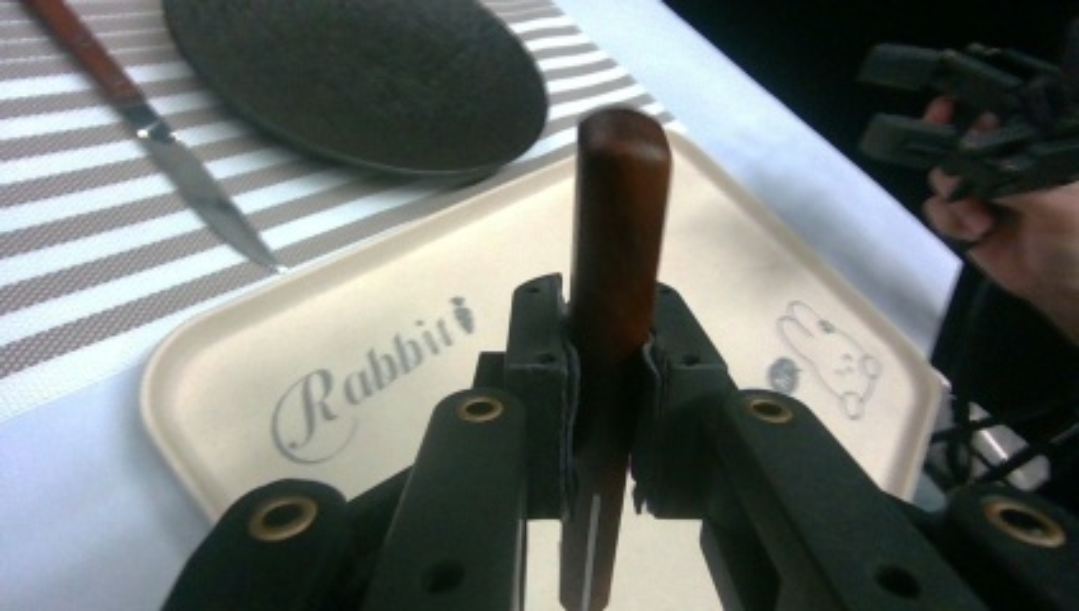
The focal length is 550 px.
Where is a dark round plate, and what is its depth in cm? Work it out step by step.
Position in the image: (390, 82)
Endpoints: (212, 86), (543, 86)
Apparent span = 543 - 212 = 331 px
Actual span ≈ 18.9 cm
Depth = focal length · actual span / apparent span = 550 · 18.9 / 331 = 31.4 cm
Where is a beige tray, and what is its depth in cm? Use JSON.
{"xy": [299, 383], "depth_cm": 20.8}
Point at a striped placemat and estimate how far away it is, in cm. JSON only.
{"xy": [118, 266], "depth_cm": 20.8}
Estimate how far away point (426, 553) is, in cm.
5.0
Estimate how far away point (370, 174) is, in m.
0.28
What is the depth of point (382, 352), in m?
0.23
